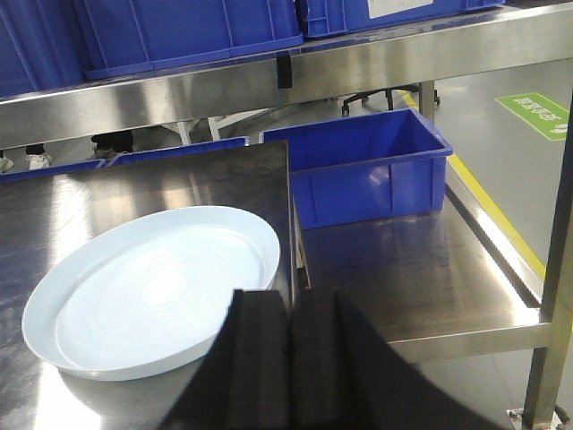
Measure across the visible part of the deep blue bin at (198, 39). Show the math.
Actual size ≈ 33.1 cm
Opposite edges: (86, 39), (302, 39)
Size in the image = 302 − 86 = 216 px
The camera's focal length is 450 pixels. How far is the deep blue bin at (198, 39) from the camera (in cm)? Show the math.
Depth = focal length × actual size ÷ size in the image = 450 × 33.1 ÷ 216 = 69.0 cm
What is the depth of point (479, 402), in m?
1.054
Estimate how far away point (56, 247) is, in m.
0.428
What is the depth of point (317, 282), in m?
0.972
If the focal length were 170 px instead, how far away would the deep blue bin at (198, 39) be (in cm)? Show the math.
Depth = focal length × actual size ÷ size in the image = 170 × 33.1 ÷ 216 = 26.1 cm
